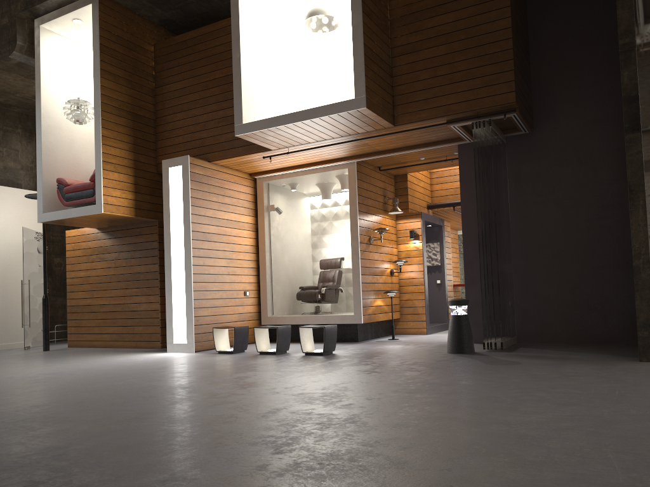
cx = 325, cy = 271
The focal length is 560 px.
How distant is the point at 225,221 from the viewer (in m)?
9.51

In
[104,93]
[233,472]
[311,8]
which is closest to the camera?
[233,472]

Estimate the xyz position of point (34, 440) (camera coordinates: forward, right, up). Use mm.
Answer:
(3309, -1709, -995)

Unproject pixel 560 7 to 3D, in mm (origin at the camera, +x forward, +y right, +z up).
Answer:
(7983, 3339, 3748)

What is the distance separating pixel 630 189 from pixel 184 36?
7401 mm

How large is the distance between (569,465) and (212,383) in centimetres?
360

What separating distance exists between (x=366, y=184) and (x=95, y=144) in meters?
4.43

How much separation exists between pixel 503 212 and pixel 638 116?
7.23 feet

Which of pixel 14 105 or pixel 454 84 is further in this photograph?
pixel 14 105

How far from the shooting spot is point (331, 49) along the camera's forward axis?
9.06 metres

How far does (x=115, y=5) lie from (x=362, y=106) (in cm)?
510

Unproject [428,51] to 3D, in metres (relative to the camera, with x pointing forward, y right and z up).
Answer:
(7.44, 1.37, 2.92)

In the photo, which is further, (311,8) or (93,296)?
(93,296)

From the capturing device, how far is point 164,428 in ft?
11.5

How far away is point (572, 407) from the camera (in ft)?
11.9

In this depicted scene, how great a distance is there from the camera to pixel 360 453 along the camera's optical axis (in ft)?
9.07

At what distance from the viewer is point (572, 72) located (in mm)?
7891

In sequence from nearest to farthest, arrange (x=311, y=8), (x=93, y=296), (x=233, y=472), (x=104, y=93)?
(x=233, y=472)
(x=311, y=8)
(x=104, y=93)
(x=93, y=296)

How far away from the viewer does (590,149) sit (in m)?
7.75

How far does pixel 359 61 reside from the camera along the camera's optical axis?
22.6ft

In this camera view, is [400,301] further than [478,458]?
Yes

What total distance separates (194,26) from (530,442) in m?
9.63

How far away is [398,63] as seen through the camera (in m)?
7.64
